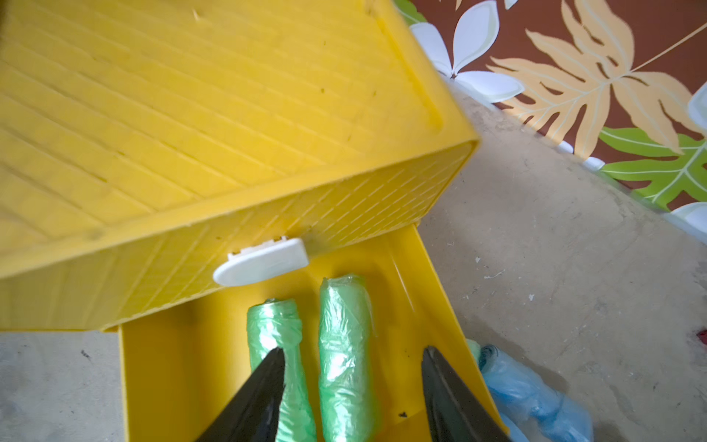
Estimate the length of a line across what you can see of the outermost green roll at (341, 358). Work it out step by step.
Actual size ≈ 3.3 cm
Endpoints: (320, 359), (368, 357)
Size in the image = sqrt((368 - 320)^2 + (359 - 357)^2) = 48 px
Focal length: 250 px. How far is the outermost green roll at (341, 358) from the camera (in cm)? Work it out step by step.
Depth = focal length * actual size / size in the image = 250 * 3.3 / 48 = 17.2 cm
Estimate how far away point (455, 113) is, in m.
0.095
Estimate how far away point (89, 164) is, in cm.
8.2
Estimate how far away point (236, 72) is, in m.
0.103
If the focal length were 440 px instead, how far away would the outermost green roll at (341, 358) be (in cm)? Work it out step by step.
Depth = focal length * actual size / size in the image = 440 * 3.3 / 48 = 30.2 cm
